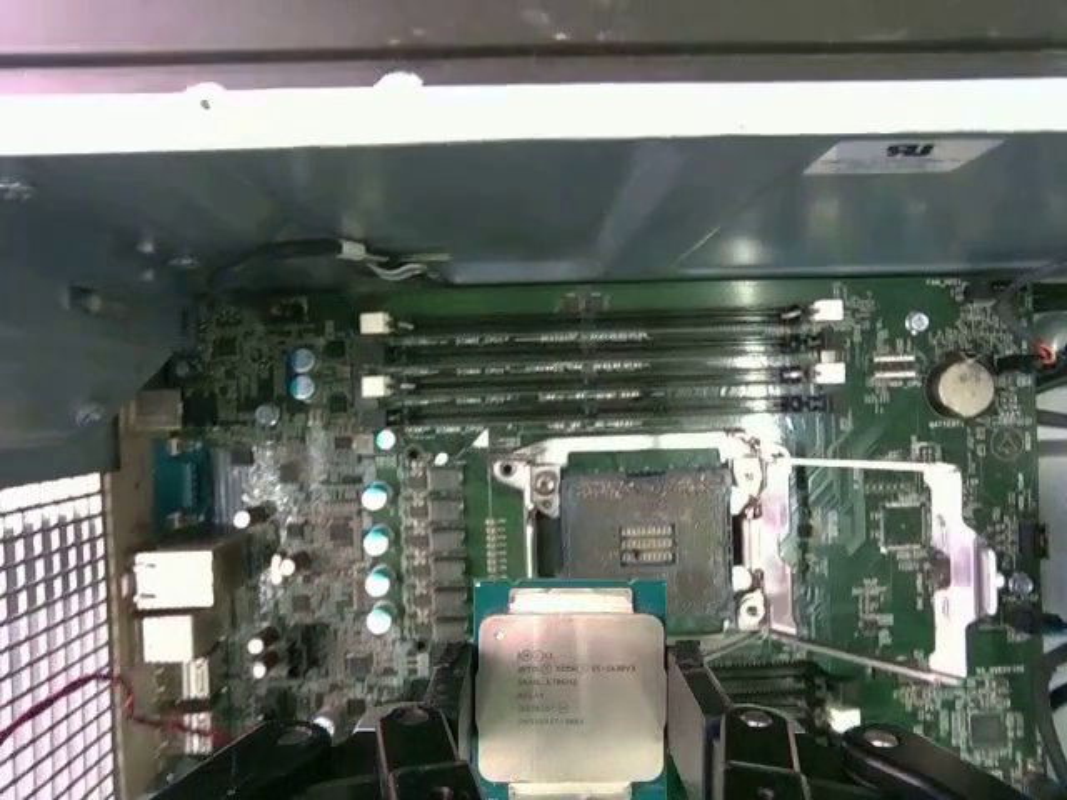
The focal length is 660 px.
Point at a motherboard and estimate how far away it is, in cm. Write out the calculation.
Position in the image: (806, 454)
Endpoints: (156, 524), (1037, 531)
Size in the image = √((1037 - 156)² + (531 - 524)²) = 881 px
Physical size ≈ 30.0 cm
Depth = focal length × physical size / size in the image = 660 × 30.0 / 881 = 22.5 cm
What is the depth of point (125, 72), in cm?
7.7
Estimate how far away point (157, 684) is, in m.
0.208
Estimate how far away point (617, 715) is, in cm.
14.8
